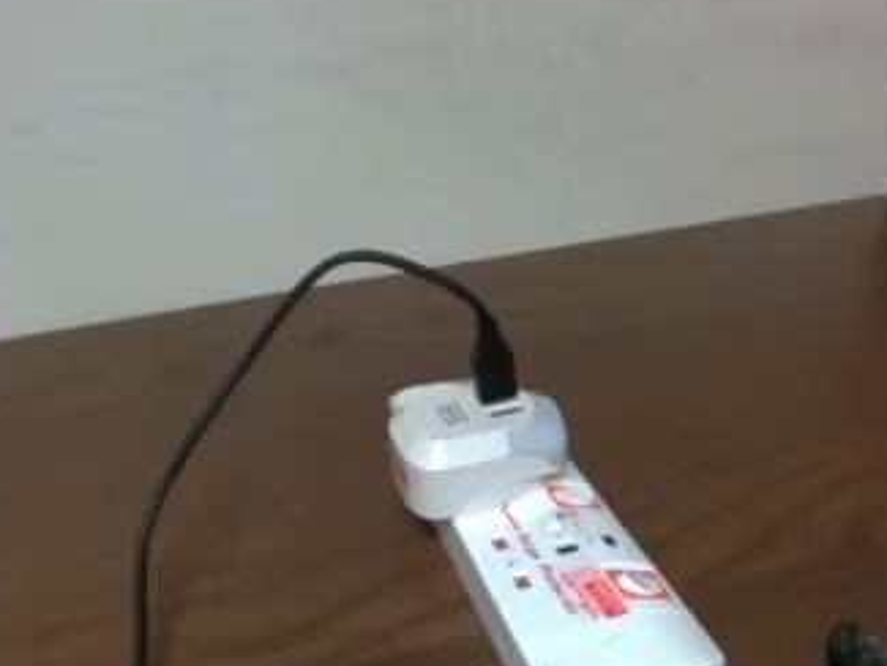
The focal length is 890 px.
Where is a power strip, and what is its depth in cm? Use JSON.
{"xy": [612, 656], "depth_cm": 28.1}
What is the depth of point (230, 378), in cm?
48.5
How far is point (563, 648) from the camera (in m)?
0.287
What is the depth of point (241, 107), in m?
0.559
